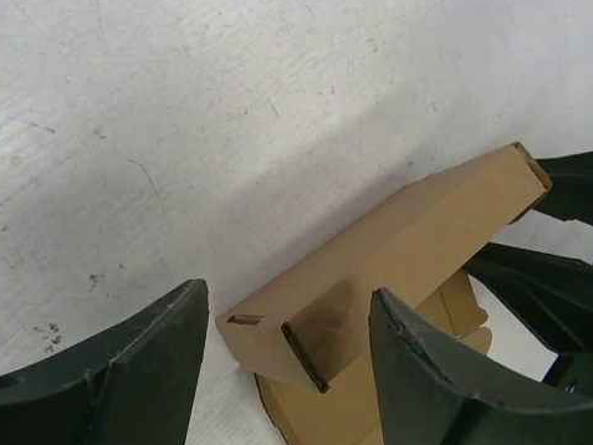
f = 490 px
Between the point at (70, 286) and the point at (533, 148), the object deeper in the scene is the point at (533, 148).
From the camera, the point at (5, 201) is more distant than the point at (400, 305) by 0.056m.
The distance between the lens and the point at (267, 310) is 0.184m.
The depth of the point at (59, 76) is 0.186m.
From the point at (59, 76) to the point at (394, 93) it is 0.167m.
